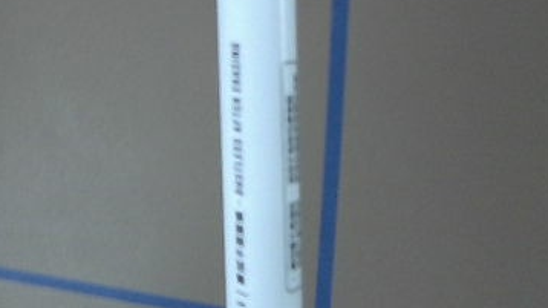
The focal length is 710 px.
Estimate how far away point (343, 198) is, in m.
0.450
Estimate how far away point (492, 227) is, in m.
0.430
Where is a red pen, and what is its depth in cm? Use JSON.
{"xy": [254, 166], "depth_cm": 12.4}
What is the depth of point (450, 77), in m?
0.415
